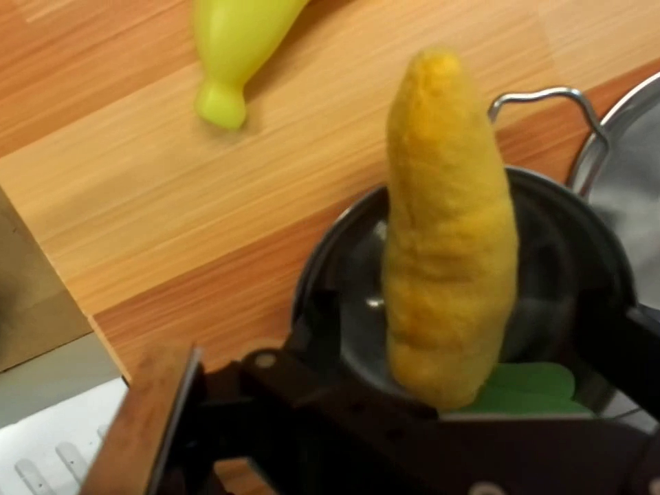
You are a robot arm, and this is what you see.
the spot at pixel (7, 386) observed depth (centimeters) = 27
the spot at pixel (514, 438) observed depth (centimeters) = 9
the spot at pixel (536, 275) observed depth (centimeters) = 16
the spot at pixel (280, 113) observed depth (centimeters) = 17
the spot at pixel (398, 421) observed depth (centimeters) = 9
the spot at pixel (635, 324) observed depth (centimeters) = 13
